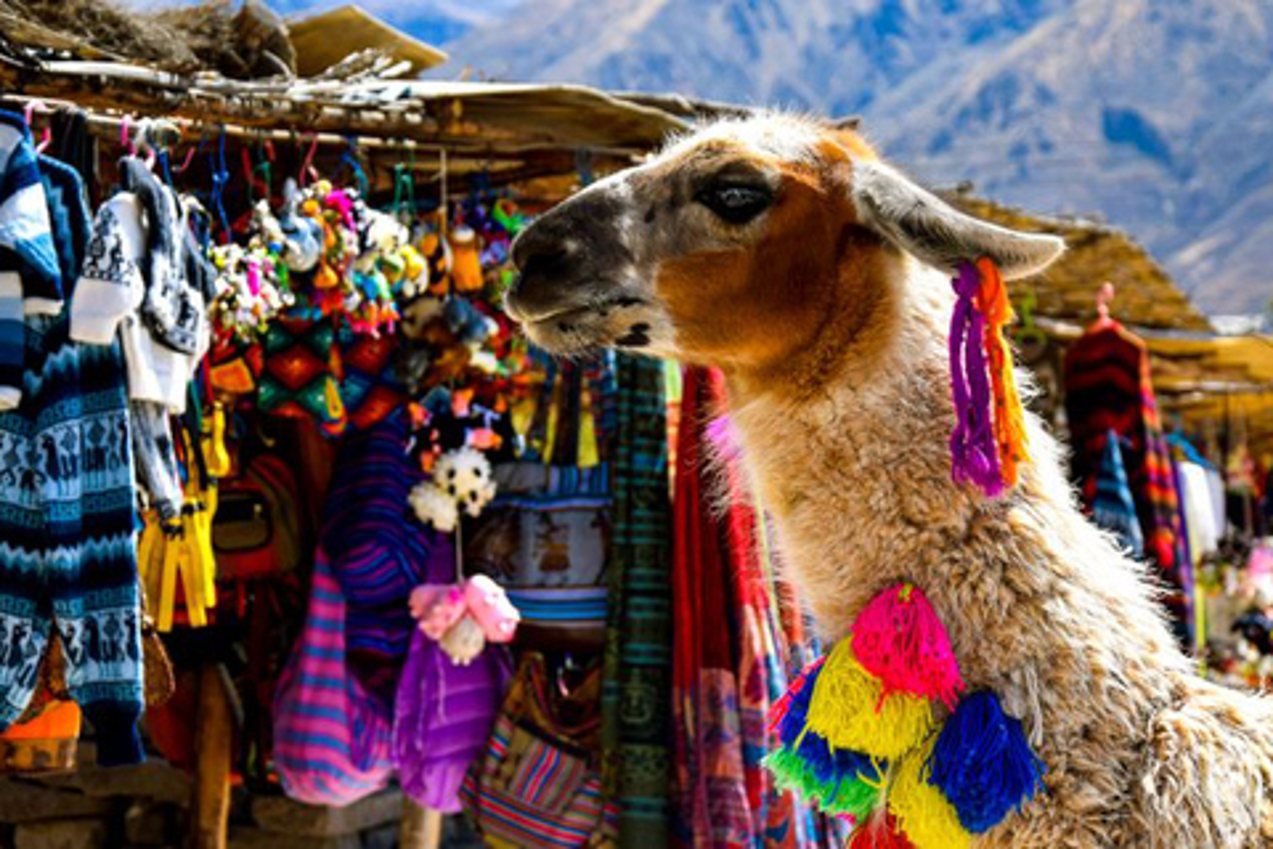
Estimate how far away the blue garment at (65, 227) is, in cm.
276.8
